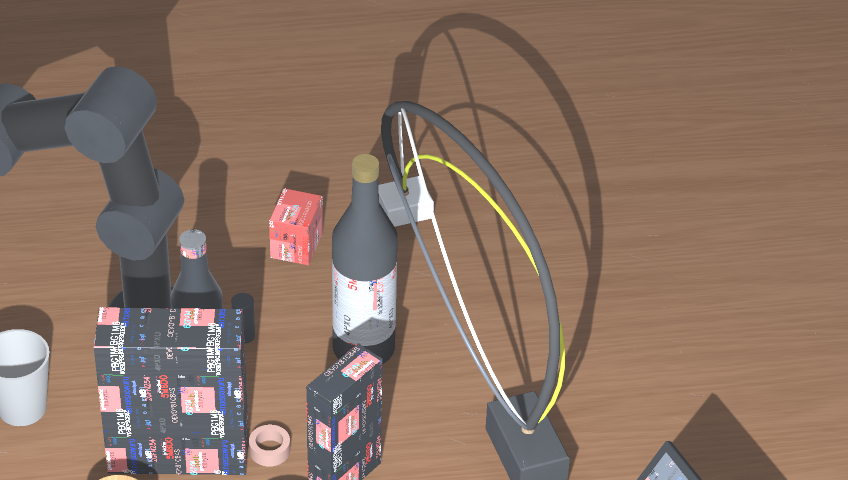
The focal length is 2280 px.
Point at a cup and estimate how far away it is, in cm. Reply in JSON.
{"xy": [23, 377], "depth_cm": 259.9}
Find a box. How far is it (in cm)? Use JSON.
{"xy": [345, 417], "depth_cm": 251.4}
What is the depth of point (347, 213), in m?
2.613
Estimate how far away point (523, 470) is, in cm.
257.8
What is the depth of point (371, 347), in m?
2.723
